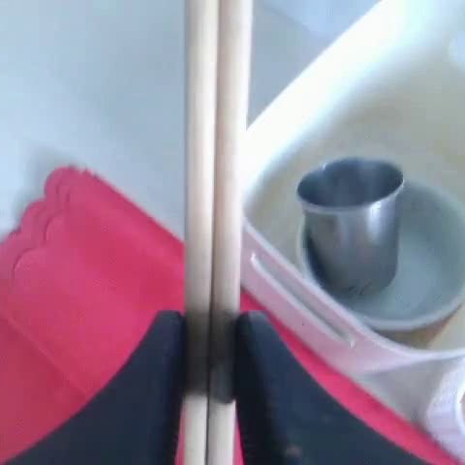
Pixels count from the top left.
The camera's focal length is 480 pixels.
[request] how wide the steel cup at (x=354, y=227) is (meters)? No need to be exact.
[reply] Around 0.07 meters across.
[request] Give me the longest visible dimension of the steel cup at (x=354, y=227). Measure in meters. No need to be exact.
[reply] Approximately 0.11 meters.
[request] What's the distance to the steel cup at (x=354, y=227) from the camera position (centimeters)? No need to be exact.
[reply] Its depth is about 33 centimeters.
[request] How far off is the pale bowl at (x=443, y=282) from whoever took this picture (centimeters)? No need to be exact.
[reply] 37 centimeters from the camera.
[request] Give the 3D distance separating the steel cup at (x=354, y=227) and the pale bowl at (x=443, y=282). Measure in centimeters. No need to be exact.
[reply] I'd say 9 centimeters.
